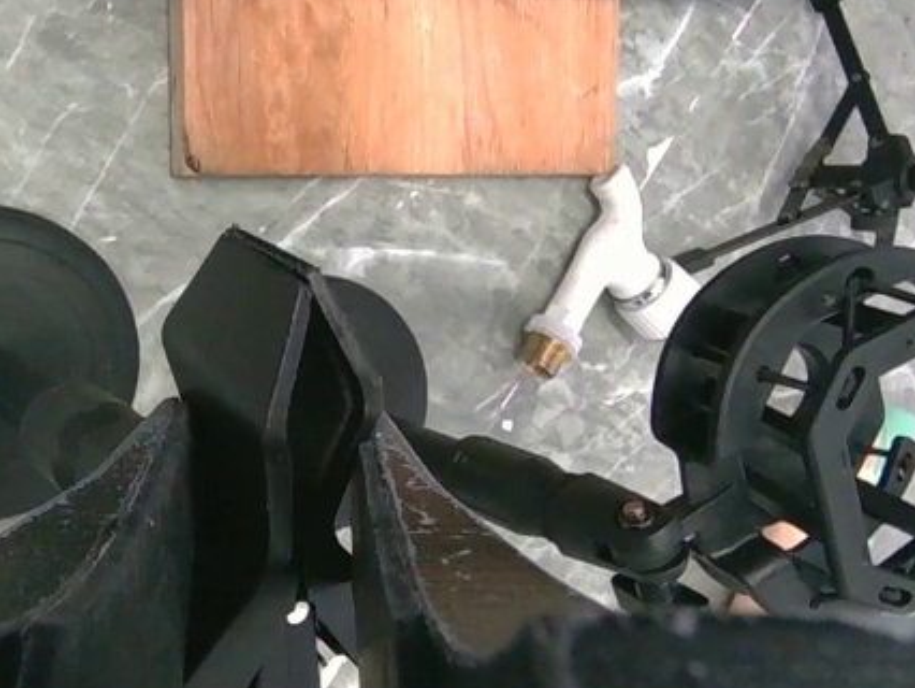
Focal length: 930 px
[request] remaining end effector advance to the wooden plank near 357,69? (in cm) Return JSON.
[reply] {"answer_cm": 22.9}
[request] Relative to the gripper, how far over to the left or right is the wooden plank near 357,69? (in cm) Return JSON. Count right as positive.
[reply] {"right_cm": 1.9}
